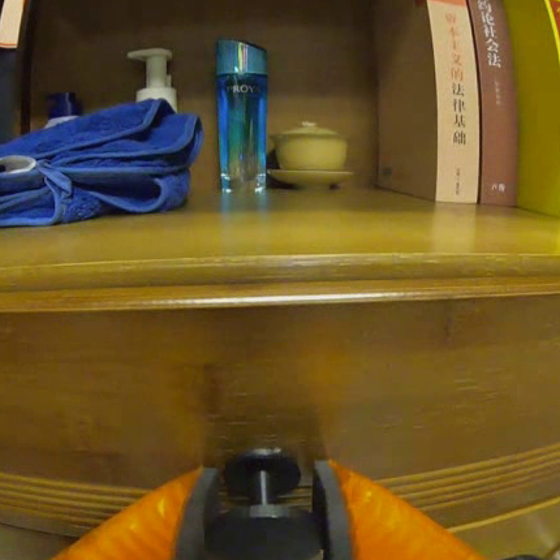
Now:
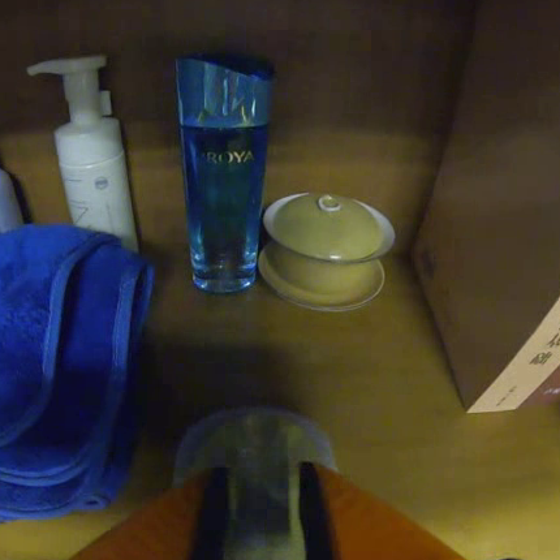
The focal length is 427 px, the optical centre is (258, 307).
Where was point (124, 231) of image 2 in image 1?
hidden
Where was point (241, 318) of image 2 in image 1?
[259, 191]
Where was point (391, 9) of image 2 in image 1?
[324, 30]
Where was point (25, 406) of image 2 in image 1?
[129, 127]
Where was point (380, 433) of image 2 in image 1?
[373, 202]
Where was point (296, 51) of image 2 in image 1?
[275, 56]
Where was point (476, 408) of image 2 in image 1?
[441, 197]
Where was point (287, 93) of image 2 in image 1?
[277, 74]
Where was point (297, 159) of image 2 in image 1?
[285, 118]
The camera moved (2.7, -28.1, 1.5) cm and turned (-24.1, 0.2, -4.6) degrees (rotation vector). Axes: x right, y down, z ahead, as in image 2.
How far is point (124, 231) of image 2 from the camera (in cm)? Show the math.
Match in image 1: hidden, so can't triangulate
Depth by eye ≈ 29.6 cm
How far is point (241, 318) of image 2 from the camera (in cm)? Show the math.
Match in image 1: (259, 191)
Lens distortion: too large to triangulate
Depth by eye ≈ 28.9 cm
